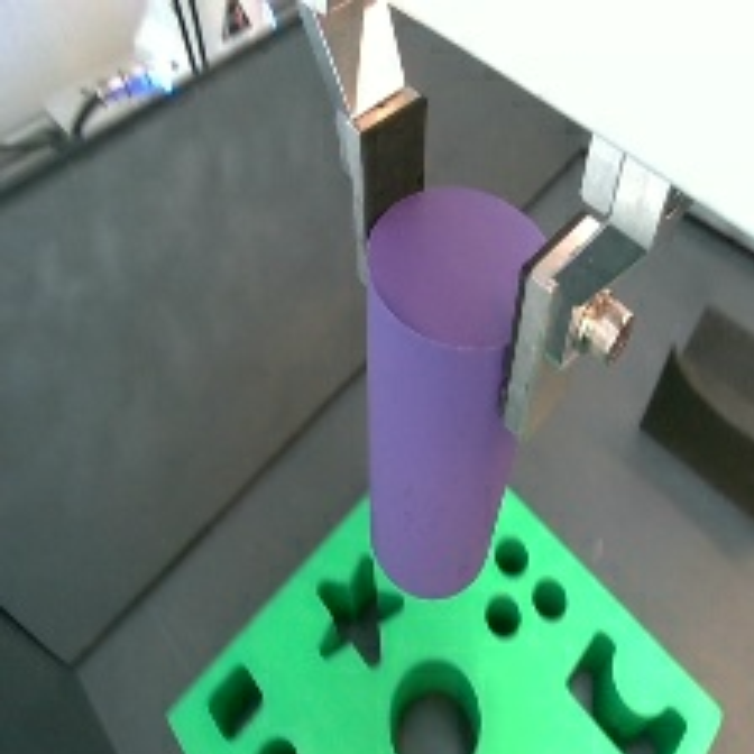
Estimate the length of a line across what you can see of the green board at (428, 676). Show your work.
Actual size ≈ 28.9 cm
Opposite edges: (203, 676), (688, 676)
Size in the image = 688 - 203 = 485 px
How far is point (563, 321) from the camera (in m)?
0.112
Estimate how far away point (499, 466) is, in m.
0.165
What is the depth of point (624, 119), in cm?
7.2
